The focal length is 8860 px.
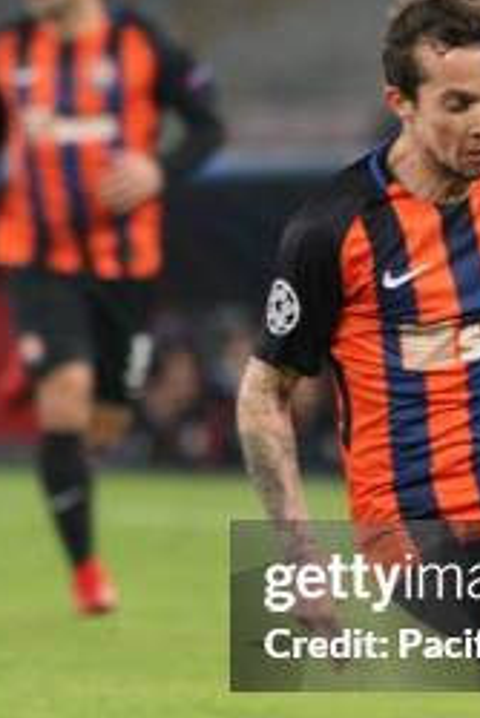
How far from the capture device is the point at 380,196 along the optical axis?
14802 millimetres

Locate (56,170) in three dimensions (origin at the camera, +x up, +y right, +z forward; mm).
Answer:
(548, -536, 25804)

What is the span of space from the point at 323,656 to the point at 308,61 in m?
49.5

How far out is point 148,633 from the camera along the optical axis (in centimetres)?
2510

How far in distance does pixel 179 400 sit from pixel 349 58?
2259 centimetres

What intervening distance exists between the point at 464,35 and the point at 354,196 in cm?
68

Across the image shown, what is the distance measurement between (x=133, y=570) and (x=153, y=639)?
502 cm

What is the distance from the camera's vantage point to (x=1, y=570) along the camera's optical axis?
2960cm

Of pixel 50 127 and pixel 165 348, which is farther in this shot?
pixel 165 348

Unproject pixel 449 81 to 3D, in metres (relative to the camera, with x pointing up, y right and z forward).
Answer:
(0.44, 0.34, 14.20)

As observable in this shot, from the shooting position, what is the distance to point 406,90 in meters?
14.4

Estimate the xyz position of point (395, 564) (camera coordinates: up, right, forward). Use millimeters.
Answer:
(-335, 253, 14445)

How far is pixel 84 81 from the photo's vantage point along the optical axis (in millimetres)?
26068

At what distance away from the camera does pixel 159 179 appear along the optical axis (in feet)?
83.9

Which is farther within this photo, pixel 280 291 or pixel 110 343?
pixel 110 343

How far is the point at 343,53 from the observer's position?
64.0m

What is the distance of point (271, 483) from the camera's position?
47.9 feet

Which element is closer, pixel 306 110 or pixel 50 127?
pixel 50 127

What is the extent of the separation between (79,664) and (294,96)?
39936 mm

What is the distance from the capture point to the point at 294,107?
6274 cm

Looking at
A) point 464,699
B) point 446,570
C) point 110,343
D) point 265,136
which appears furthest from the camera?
point 265,136

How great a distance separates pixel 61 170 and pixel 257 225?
16.2 metres

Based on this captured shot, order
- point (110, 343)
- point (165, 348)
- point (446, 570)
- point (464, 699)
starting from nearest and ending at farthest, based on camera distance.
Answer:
1. point (446, 570)
2. point (464, 699)
3. point (110, 343)
4. point (165, 348)
